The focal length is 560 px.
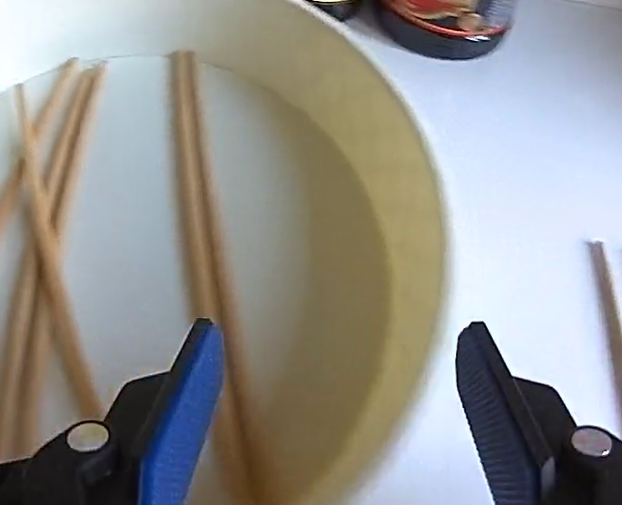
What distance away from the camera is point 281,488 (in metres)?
0.200

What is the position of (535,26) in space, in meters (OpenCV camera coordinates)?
(0.173, -0.172, 0.379)

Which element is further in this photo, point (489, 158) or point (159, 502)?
point (489, 158)

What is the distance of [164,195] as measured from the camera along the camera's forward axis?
254mm

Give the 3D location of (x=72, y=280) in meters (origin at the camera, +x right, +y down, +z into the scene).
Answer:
(-0.106, 0.014, 0.231)

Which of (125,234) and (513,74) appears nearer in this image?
(125,234)

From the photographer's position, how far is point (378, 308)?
23.9 cm

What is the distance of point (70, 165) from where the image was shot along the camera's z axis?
25.3cm

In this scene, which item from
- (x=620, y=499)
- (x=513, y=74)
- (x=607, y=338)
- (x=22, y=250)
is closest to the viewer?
(x=620, y=499)

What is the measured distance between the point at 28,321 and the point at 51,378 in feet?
0.089

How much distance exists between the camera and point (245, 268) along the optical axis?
24.3cm

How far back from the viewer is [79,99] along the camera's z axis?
0.271 m

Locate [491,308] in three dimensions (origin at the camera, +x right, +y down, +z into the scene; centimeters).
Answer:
(9.0, 2.9, 26.8)

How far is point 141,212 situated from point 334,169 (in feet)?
0.312

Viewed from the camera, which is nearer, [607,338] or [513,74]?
[607,338]

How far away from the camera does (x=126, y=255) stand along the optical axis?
239mm

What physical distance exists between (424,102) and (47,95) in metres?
0.224

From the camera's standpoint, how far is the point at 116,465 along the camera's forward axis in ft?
0.254

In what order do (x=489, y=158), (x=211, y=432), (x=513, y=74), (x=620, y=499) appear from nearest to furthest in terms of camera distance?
(x=620, y=499) → (x=211, y=432) → (x=489, y=158) → (x=513, y=74)

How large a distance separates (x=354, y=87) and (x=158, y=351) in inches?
5.67

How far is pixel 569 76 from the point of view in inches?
13.99

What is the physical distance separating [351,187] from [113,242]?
0.115 m

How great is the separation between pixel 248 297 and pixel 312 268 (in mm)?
31
